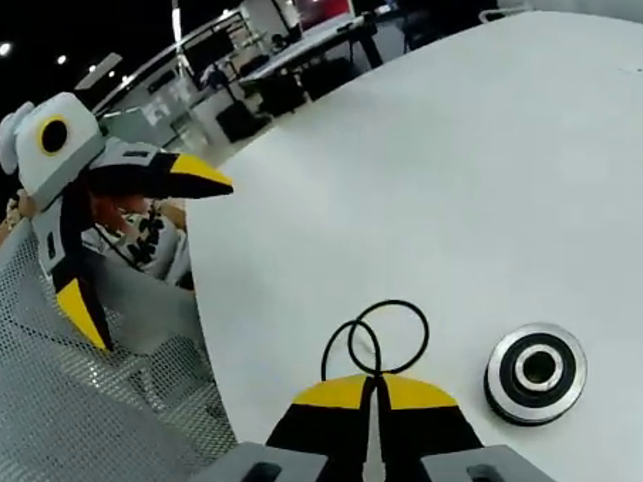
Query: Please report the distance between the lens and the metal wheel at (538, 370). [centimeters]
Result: 8.5
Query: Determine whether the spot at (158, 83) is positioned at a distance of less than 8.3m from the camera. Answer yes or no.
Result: Yes
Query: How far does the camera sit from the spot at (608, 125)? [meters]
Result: 0.158
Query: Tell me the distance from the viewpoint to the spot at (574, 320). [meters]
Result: 0.101
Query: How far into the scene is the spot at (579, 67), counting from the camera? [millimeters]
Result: 239
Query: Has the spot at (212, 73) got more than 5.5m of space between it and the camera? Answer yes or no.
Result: No
